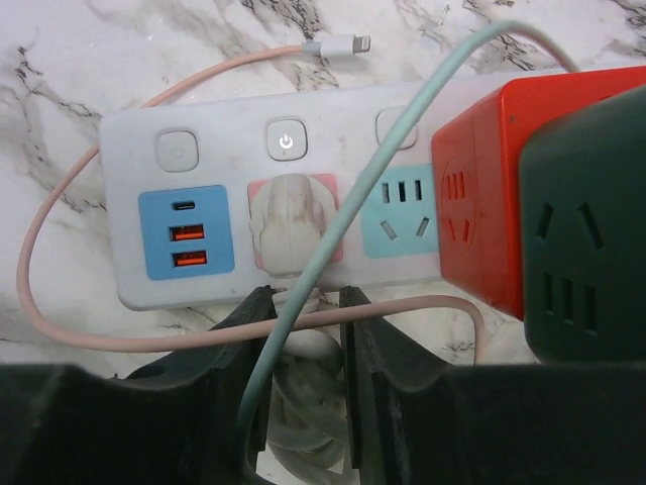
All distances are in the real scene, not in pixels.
Query: Find the distance between point (587, 169) and point (102, 313). No need to be exact.
Result: 194 millimetres
Query: How far away from the viewer does point (16, 333) sit? No need to be exact.
Result: 182 millimetres
Query: For this image, determine the depth of point (102, 313). No need to be exact.
Result: 183 millimetres
Query: How far is point (213, 91) from where the picture was taken? No need to be exact.
Result: 180 millimetres
Query: I wonder if point (372, 314) is further away from the camera than point (385, 128).
Result: No
Query: How far into the scene is point (587, 169), counting from the camera? No need to be exact.
Result: 65 millimetres
